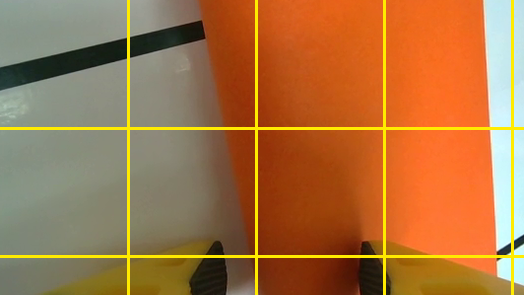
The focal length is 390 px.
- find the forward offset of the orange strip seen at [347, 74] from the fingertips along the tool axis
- approx. 0.7 in
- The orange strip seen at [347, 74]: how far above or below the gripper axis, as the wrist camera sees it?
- 1.6 in up
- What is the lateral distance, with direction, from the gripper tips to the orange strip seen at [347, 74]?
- 0.5 in right
